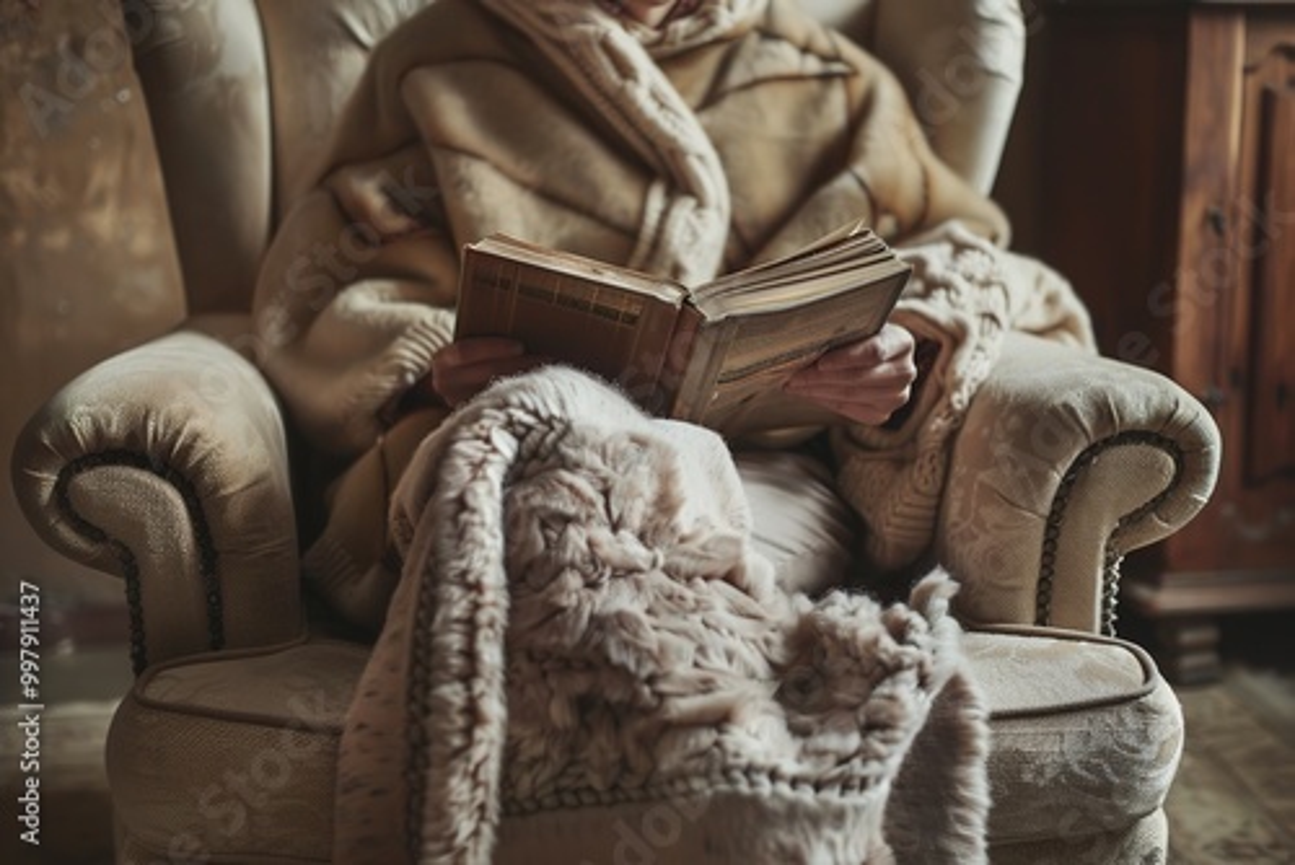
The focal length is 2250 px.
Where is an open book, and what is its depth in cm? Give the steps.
Location: (690, 327)
Edge pixels: (462, 312), (876, 327)
Span in the image = √((876 - 462)² + (327 - 312)²) = 414 px
Actual span ≈ 30.0 cm
Distance = focal length · actual span / span in the image = 2250 · 30.0 / 414 = 163.0 cm
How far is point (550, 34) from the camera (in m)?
1.931
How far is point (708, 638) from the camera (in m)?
1.513
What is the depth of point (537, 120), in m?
1.944
